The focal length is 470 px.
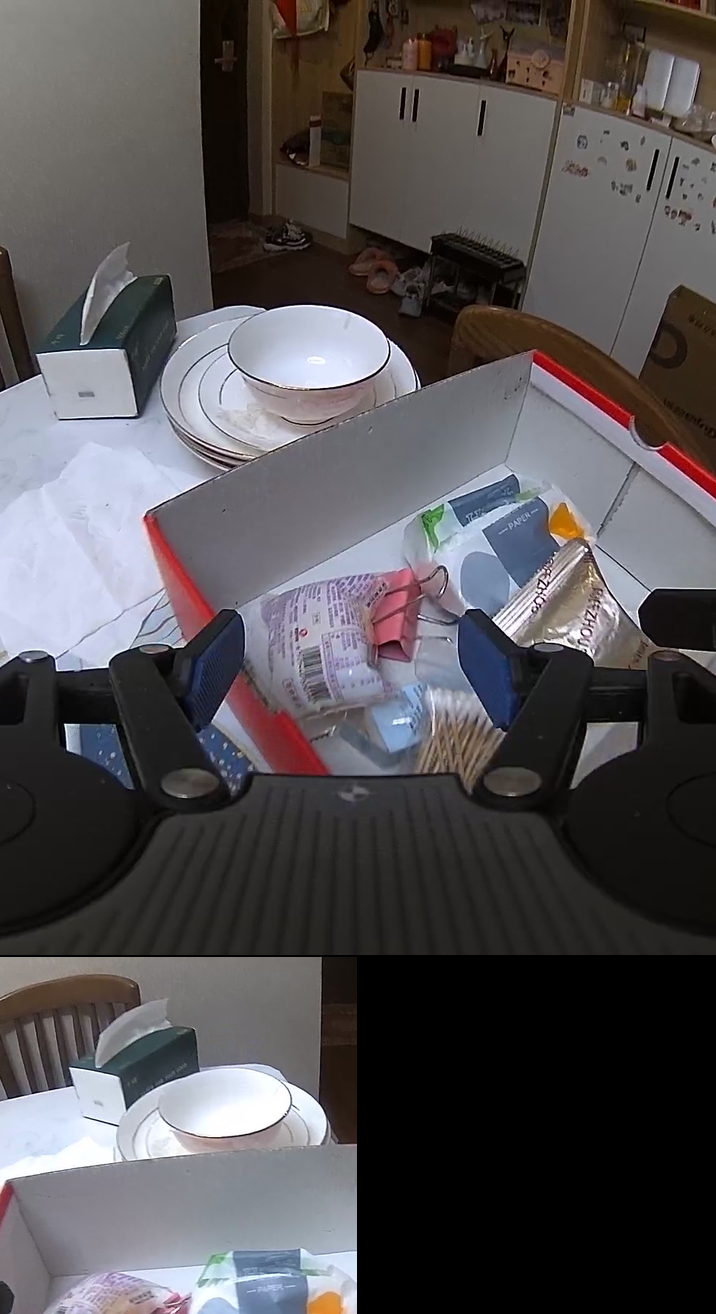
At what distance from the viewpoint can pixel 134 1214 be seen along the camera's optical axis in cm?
34.4

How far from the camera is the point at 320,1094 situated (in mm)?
2058

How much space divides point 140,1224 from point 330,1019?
2655 mm

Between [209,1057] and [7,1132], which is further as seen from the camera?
[209,1057]

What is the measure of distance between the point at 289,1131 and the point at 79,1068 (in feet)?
0.85

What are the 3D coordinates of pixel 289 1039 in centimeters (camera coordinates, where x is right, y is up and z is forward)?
(31.8, 29.0, 135.4)

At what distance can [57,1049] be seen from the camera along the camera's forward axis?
1.29 metres

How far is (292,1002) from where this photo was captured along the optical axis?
1294 millimetres

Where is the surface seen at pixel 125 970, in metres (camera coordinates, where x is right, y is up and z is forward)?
(-0.145, 0.442, 1.208)

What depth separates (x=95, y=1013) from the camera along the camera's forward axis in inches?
48.33

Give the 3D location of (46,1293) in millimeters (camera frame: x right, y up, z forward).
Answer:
(-110, -125, 362)

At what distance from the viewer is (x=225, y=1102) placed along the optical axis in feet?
1.47

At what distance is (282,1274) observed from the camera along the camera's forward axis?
272mm

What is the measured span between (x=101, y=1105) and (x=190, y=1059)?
0.13 m

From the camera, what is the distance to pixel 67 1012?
124.0 centimetres

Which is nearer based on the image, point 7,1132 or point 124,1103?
point 124,1103

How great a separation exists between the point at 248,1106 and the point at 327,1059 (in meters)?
2.06

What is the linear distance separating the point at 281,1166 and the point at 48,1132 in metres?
0.36

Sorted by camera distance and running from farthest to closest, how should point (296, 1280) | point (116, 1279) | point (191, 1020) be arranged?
point (191, 1020) > point (116, 1279) > point (296, 1280)

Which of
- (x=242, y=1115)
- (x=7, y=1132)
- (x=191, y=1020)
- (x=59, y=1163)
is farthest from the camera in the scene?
(x=191, y=1020)

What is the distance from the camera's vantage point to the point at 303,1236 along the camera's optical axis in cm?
35.2

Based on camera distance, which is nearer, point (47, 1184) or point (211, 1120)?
point (47, 1184)

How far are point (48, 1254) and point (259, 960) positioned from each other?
42.42 inches
